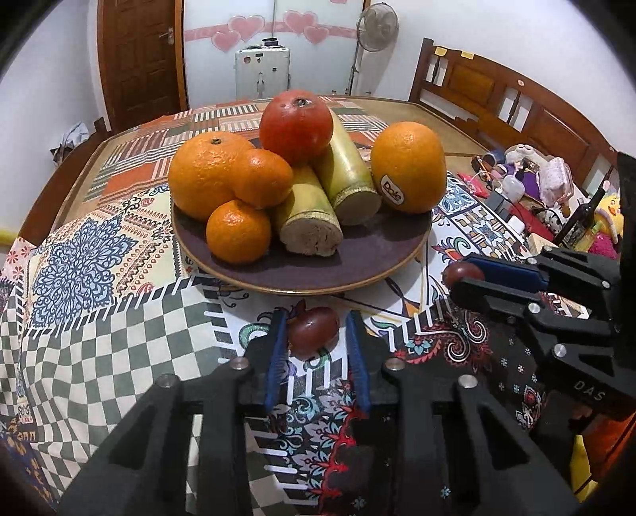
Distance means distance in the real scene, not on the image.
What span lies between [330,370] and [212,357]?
61mm

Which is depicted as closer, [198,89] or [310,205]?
[310,205]

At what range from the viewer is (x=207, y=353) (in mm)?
112

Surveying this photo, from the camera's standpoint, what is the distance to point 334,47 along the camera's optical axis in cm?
149.8

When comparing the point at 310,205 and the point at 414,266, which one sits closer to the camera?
the point at 310,205

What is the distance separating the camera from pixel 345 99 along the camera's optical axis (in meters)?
1.114

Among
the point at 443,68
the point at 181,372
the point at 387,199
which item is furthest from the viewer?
the point at 443,68

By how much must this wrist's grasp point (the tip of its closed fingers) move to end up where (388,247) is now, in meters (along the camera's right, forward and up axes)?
(0.044, 0.018, 0.040)

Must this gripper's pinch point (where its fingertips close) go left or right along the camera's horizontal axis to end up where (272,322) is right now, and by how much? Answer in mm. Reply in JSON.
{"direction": "left", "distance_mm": 21}

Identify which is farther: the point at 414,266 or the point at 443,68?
the point at 443,68

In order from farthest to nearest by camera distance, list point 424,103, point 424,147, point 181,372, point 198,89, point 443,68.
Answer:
point 198,89 → point 424,103 → point 443,68 → point 424,147 → point 181,372

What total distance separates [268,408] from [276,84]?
1.761 meters

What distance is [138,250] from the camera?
0.153m

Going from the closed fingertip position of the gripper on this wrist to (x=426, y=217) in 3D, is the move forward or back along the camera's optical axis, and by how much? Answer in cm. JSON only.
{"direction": "forward", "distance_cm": 2.6}

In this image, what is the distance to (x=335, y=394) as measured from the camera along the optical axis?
10.4cm

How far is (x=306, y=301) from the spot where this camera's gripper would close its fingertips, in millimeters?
14

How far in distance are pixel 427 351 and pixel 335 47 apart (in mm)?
2276

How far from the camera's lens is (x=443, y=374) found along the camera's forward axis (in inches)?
4.35

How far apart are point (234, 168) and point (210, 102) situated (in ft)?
6.620

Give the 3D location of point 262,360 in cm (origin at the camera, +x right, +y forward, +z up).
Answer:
(-2.1, 8.3, -3.8)

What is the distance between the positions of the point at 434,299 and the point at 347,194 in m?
0.087

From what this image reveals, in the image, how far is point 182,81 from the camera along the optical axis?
125.9 cm

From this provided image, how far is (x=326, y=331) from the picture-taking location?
0.115 meters

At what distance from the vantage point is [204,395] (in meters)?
0.064

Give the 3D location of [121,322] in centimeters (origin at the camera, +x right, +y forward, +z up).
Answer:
(-12.6, 11.4, -4.3)

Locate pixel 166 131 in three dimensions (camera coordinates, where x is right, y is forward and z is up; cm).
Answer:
(-60.2, 73.4, 49.0)

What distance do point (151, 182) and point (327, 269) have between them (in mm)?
619
